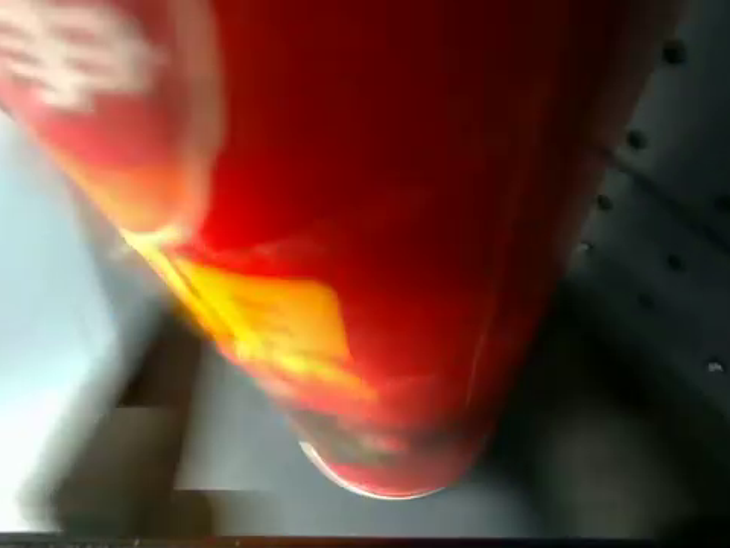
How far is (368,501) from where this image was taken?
0.172 meters

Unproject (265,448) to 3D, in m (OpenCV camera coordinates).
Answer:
(-0.038, 0.066, 0.185)

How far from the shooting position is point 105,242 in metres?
0.244

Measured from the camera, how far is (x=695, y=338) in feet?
0.491

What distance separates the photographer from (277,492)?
6.98 inches

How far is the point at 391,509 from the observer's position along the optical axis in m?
0.169

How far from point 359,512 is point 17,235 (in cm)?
22.7

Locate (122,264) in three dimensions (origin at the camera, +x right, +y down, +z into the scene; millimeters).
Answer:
(-119, -5, 236)

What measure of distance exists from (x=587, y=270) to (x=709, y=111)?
68 mm

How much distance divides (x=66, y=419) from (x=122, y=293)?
0.060m

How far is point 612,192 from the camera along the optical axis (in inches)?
6.11

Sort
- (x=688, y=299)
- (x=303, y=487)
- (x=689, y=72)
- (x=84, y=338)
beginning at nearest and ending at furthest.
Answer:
(x=689, y=72) → (x=688, y=299) → (x=303, y=487) → (x=84, y=338)

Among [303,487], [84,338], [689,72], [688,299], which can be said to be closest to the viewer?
[689,72]

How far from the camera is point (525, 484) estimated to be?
0.544 ft

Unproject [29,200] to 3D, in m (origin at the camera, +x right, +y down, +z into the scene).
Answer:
(-0.188, -0.041, 0.266)

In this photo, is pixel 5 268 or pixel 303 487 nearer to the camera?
pixel 303 487

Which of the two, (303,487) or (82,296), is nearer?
(303,487)

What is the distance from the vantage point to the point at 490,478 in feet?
0.556

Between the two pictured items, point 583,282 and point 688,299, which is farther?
point 583,282

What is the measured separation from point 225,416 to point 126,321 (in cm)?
6.8

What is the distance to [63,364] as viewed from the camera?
0.213 metres

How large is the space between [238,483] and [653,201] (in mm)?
165
